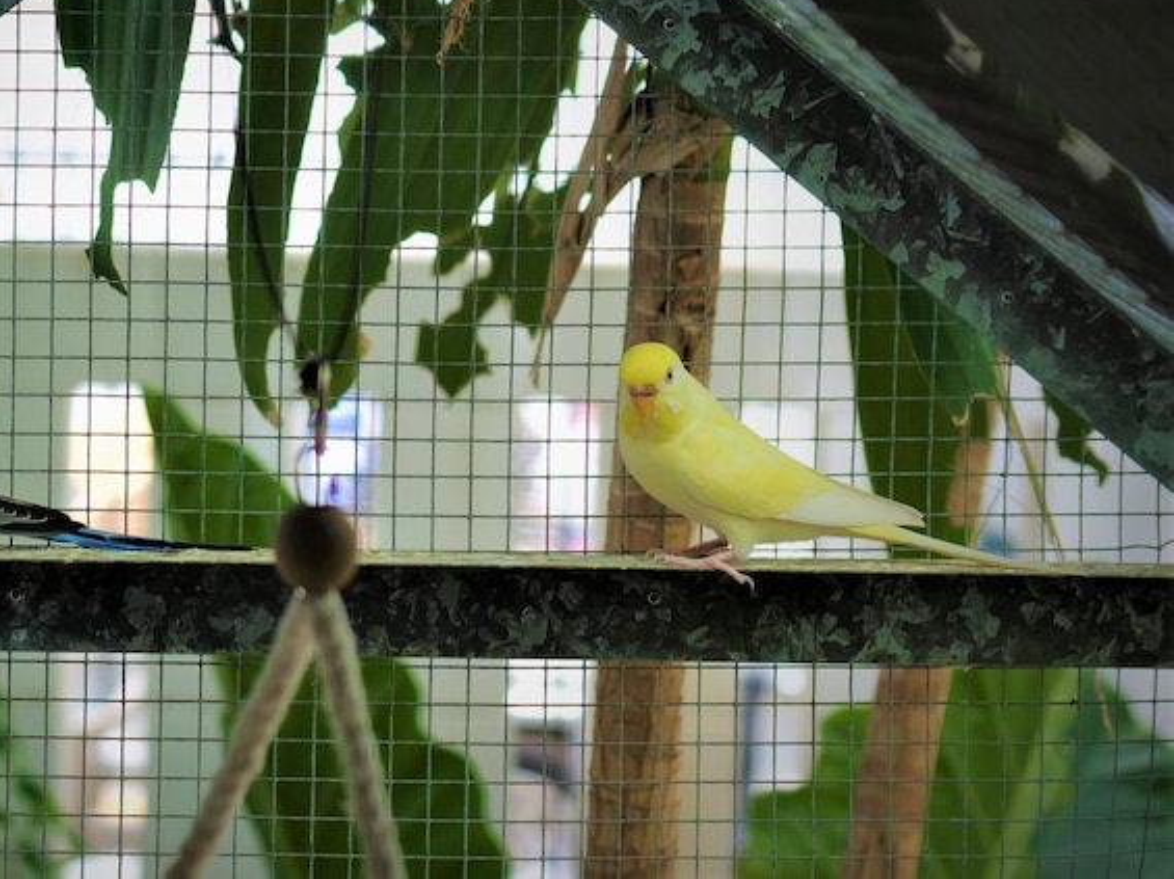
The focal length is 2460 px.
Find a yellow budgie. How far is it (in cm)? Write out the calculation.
Location: (744, 476)
Edge pixels: (620, 410), (1044, 568)
Apparent size = √((1044 − 620)² + (568 − 410)²) = 452 px
True size ≈ 15.6 cm
Depth = focal length × true size ÷ apparent size = 2460 × 15.6 ÷ 452 = 84.9 cm
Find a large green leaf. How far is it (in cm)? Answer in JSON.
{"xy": [435, 142], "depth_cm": 105.2}
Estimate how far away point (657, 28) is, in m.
0.726
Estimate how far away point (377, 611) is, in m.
0.762
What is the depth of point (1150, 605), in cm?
75.4
